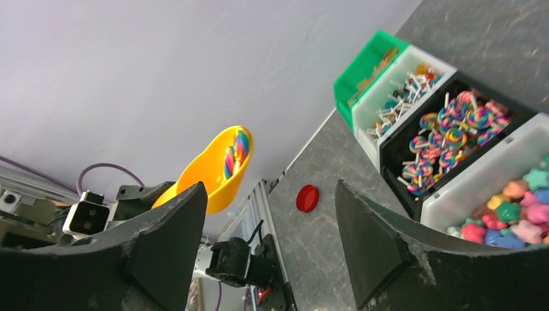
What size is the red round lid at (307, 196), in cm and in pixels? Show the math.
Physical size ≈ 6.2 cm
Opposite edges: (301, 210), (313, 186)
Size in the image = √((313 − 301)² + (210 − 186)²) = 27 px
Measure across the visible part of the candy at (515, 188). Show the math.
Physical size ≈ 2.3 cm
Opposite edges: (509, 197), (523, 180)
Size in the image = √((523 − 509)² + (197 − 180)²) = 22 px
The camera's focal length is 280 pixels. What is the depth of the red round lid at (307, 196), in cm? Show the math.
Depth = focal length × physical size / size in the image = 280 × 6.2 / 27 = 64.3 cm
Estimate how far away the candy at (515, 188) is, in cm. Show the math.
Depth = focal length × physical size / size in the image = 280 × 2.3 / 22 = 29.3 cm
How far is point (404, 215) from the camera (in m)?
0.43
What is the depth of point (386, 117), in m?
0.50
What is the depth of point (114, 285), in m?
0.06
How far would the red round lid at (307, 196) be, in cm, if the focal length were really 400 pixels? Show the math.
Depth = focal length × physical size / size in the image = 400 × 6.2 / 27 = 91.9 cm
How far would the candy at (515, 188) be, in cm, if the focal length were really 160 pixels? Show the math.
Depth = focal length × physical size / size in the image = 160 × 2.3 / 22 = 16.7 cm
